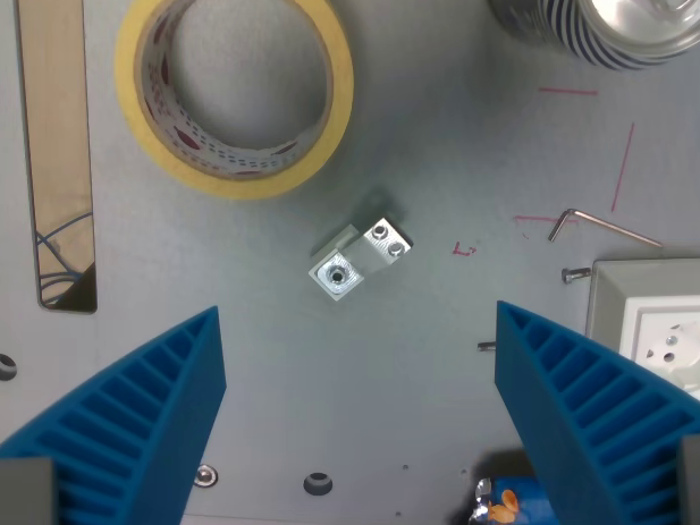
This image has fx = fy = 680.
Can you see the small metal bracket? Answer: yes
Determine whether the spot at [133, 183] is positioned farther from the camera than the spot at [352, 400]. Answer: no
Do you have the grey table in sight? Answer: yes
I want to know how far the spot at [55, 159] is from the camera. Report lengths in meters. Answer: 0.426 m
